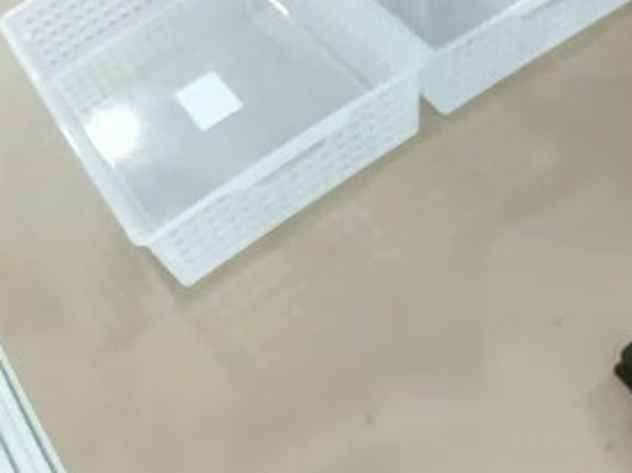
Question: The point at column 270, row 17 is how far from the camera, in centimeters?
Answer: Somewhere near 65.9 cm.

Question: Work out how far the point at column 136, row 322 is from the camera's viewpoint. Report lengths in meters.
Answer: It's 0.532 m away.

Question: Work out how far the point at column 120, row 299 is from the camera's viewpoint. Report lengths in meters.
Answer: It's 0.544 m away.

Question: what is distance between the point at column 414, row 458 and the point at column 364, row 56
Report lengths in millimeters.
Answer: I get 283 mm.

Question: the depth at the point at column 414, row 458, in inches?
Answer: Somewhere near 17.6 in.

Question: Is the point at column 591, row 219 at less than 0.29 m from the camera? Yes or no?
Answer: No.

